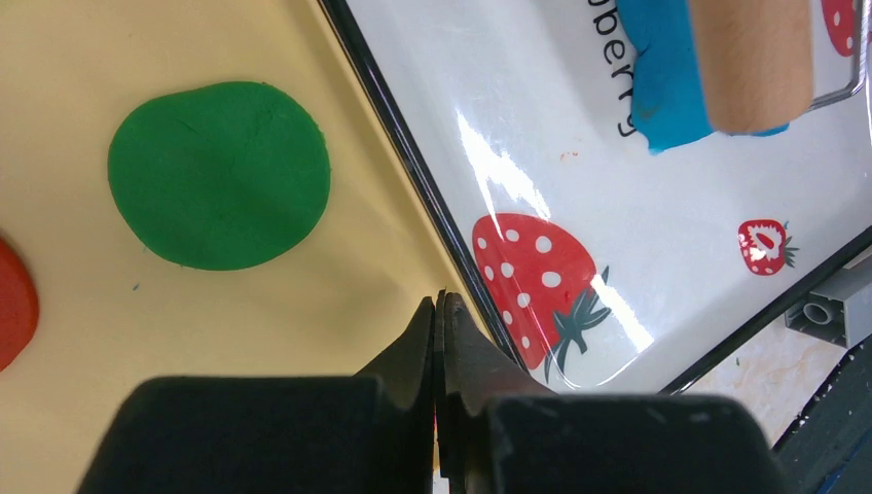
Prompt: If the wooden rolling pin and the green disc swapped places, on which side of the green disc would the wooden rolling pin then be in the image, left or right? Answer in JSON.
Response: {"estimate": "left"}

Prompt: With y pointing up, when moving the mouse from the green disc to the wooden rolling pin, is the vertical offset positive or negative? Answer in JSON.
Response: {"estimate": "positive"}

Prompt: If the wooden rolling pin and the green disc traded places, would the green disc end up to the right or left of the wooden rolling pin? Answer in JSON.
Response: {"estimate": "right"}

